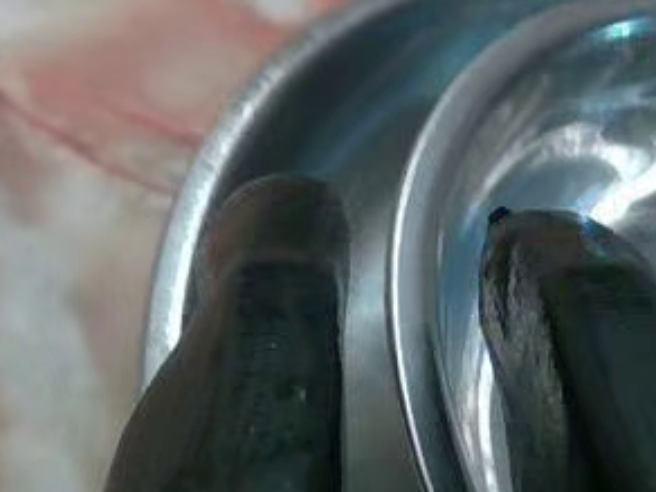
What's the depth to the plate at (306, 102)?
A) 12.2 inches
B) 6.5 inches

B

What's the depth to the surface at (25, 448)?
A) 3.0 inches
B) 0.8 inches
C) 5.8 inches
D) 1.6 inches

C

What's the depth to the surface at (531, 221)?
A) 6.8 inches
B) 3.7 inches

B

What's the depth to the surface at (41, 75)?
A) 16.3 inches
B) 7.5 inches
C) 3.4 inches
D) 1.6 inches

B

